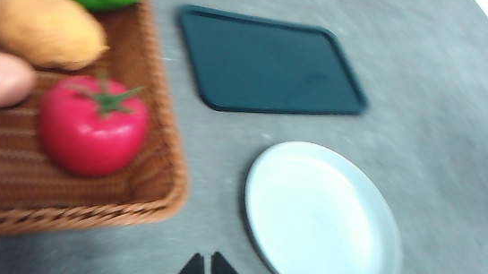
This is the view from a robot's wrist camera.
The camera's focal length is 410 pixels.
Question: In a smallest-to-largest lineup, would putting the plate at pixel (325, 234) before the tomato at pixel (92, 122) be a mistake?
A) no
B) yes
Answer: B

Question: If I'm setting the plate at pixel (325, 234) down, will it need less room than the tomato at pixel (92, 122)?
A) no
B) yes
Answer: A

